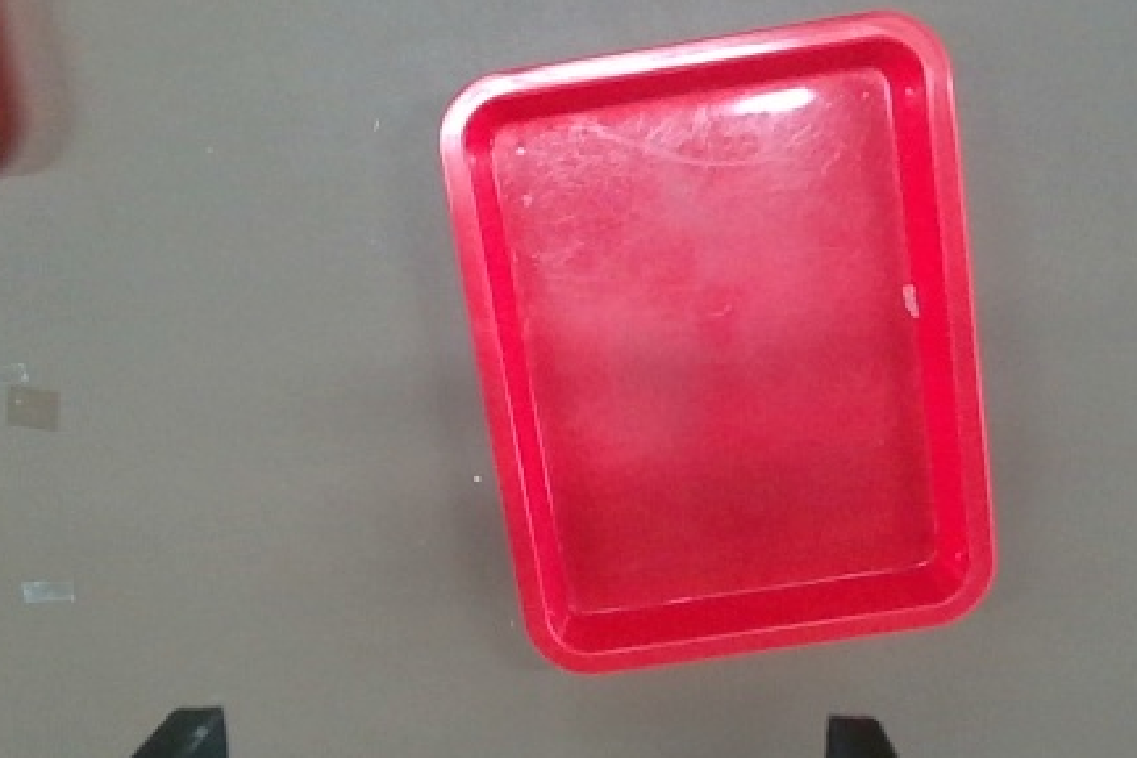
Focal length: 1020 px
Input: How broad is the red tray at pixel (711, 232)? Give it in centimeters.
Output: 26.0 cm
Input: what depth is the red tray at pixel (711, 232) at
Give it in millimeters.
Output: 559 mm
